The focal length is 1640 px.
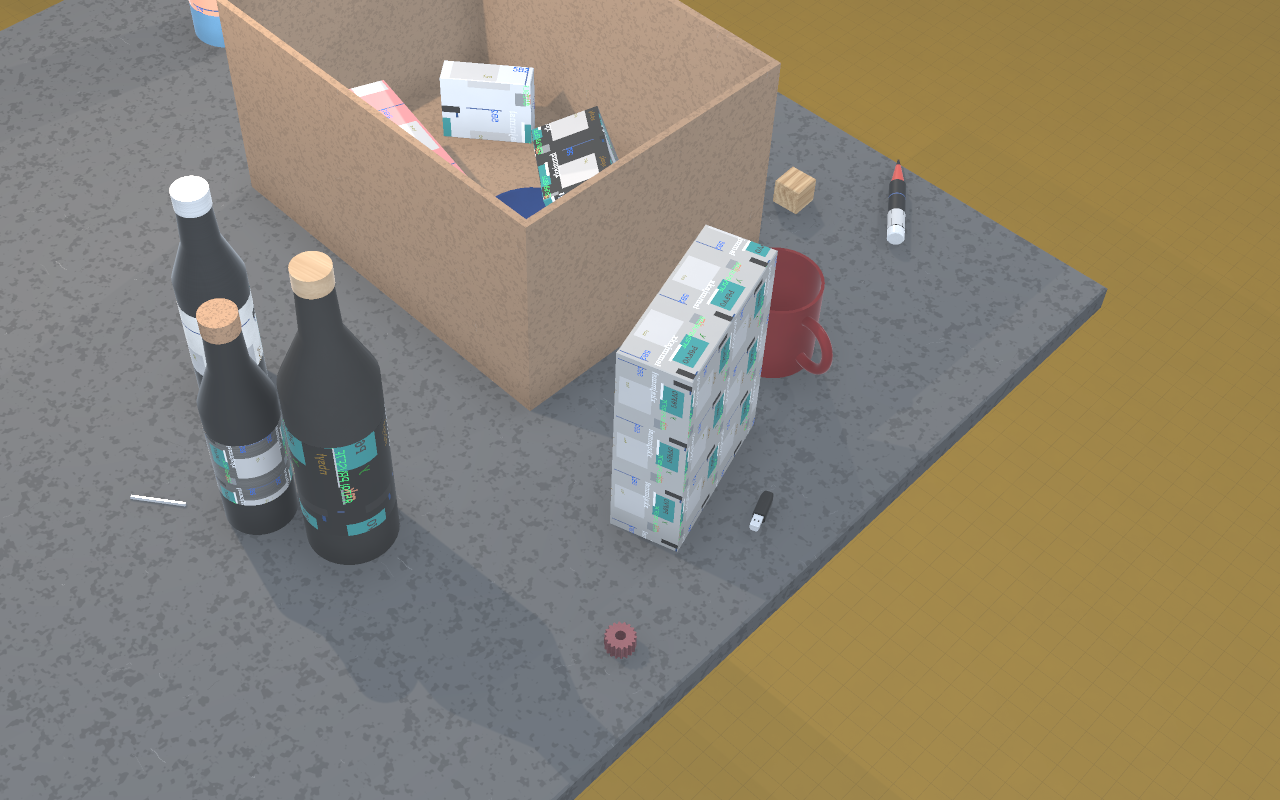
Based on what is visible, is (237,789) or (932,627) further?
(932,627)

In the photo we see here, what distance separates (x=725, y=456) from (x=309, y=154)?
0.468m

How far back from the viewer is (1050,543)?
212.8 cm

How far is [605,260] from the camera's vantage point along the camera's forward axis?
138.5 cm

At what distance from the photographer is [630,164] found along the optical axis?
52.29 inches

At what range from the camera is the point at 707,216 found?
1.472 metres

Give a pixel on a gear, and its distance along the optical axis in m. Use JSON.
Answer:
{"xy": [620, 640], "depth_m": 1.269}

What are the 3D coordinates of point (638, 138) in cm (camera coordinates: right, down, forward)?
(-0.1, -25.8, 161.4)

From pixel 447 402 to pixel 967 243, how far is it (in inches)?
21.05

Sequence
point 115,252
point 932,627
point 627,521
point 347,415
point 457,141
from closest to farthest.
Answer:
1. point 347,415
2. point 627,521
3. point 115,252
4. point 457,141
5. point 932,627

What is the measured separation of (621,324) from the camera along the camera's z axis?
146.8 centimetres

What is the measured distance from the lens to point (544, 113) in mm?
1694

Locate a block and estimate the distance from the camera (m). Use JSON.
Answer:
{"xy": [794, 190], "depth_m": 1.593}

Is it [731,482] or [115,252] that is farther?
[115,252]

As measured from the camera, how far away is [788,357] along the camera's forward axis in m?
1.453

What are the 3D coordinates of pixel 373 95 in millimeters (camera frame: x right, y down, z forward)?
(-250, -286, 1538)

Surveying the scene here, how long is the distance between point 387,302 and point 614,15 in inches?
13.49

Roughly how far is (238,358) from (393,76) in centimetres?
54.6

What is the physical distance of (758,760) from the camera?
190.9cm
